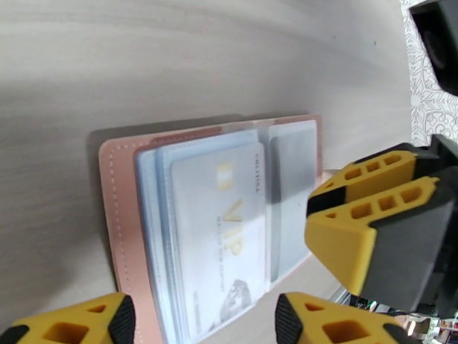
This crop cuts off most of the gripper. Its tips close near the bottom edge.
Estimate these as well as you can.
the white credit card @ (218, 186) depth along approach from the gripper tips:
2.1 in
